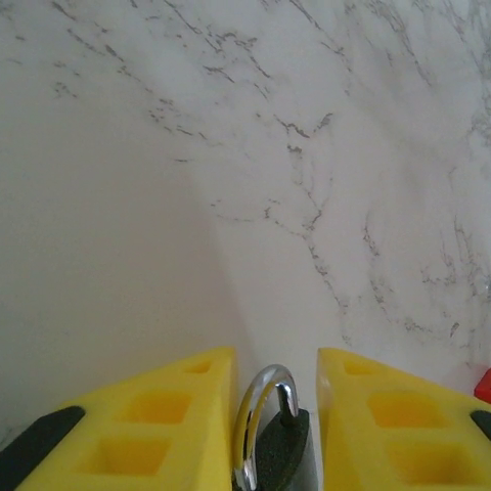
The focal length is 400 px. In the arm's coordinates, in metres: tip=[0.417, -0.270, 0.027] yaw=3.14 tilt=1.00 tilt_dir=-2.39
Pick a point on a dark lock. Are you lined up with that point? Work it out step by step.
Dark lock: at (273, 460)
Spot straight below the gripper: (263, 365)
Error right in the picture ≈ 0.002 m
Error up in the picture ≈ -0.023 m
Picture right, in the arm's axes = (cos(yaw), sin(yaw)) = (cos(3.14), sin(3.14)) = (-1.000, 0.002)
Picture up, in the arm's axes = (-sin(yaw), cos(yaw)) = (-0.002, -1.000)
Move = error right × picture right + error up × picture up = 0.002 × (-1.000, 0.002) + (-0.023) × (-0.002, -1.000) = (-0.002, 0.023) m
Goal = tip + move = (0.417, -0.270) + (-0.002, 0.023) = (0.415, -0.247) m
Distance to move = √((-0.002)² + 0.023²) = 0.023 m
Lined up (within 0.02 m)? 0.023 ≥ 0.02, so no
